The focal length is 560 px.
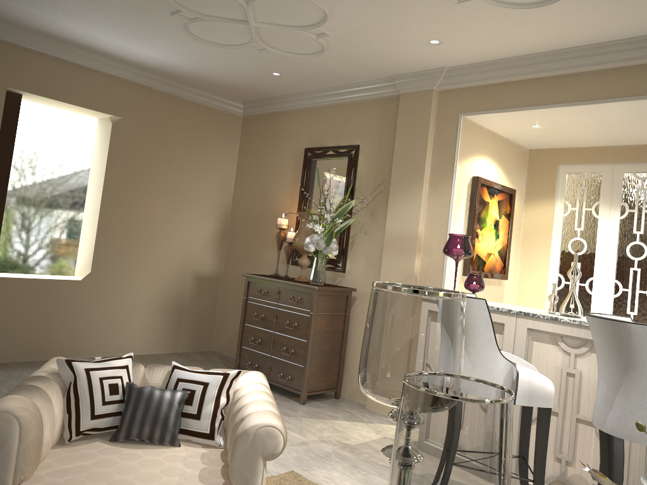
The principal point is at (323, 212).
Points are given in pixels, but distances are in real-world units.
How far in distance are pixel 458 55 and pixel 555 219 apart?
1.61 metres

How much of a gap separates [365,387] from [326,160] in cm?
333

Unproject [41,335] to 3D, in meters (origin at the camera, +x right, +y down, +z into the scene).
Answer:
(-2.11, 0.92, 4.18)

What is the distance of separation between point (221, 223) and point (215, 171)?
501 millimetres

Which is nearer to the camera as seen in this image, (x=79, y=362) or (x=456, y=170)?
(x=79, y=362)

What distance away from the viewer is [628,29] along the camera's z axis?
2924mm

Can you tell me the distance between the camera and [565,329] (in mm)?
2697

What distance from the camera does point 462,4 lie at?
112 inches

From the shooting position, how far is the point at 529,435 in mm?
2588

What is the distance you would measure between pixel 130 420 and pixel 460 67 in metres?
2.97

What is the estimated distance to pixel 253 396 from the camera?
6.16 ft

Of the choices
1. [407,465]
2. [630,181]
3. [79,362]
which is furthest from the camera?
[630,181]

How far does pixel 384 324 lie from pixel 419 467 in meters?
0.35

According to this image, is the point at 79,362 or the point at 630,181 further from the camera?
the point at 630,181

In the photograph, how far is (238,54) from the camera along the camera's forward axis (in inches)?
157

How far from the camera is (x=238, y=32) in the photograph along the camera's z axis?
357 cm

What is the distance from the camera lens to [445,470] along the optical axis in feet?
3.42

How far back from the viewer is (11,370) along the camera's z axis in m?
3.83

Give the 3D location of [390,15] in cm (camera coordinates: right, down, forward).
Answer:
(37, -108, 306)

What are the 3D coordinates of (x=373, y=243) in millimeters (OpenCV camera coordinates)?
(367, 229, 4137)

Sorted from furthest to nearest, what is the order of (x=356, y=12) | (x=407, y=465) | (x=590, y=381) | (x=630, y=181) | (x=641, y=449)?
(x=630, y=181) > (x=356, y=12) > (x=590, y=381) > (x=641, y=449) > (x=407, y=465)

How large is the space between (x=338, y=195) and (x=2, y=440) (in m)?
3.19

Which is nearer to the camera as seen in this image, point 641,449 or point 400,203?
point 641,449
